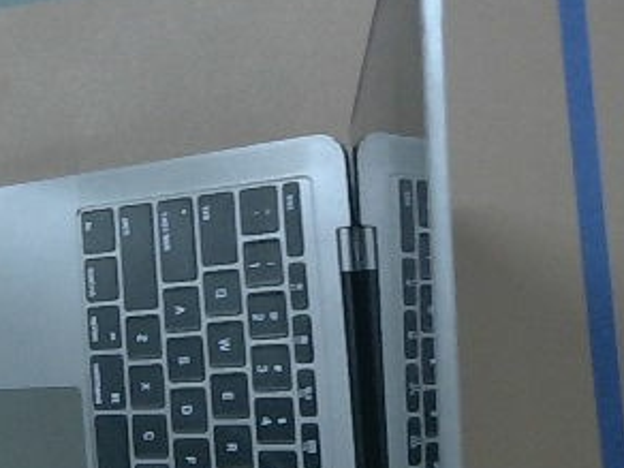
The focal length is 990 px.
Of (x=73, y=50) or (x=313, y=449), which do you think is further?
(x=73, y=50)

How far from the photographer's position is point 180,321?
39.1cm

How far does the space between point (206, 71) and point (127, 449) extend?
15.7cm

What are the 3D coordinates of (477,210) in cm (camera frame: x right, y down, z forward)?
(6.5, -0.9, 38.6)

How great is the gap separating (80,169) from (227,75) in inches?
2.96

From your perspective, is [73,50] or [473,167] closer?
[473,167]

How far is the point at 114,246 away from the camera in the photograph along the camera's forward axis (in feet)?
1.33

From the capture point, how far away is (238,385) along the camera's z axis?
1.246ft

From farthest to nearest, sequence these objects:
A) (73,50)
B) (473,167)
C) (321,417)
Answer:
(73,50), (473,167), (321,417)

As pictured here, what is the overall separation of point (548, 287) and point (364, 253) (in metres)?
0.09

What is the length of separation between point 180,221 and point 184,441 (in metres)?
0.09

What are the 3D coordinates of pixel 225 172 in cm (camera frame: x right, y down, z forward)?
(-3.3, -2.3, 38.3)

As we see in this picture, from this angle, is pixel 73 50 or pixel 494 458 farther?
pixel 73 50

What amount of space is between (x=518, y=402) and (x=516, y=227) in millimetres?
68

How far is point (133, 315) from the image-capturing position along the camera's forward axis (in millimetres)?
400

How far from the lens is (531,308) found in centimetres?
37.8

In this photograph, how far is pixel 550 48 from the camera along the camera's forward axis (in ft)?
1.25

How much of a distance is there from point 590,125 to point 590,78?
1.8cm

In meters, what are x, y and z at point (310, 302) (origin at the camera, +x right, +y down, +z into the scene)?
(0.000, 0.025, 0.364)

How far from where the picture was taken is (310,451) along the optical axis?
1.200 ft

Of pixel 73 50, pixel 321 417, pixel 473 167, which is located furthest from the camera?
pixel 73 50

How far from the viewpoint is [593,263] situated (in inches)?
14.65

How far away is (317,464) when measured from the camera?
0.36 metres
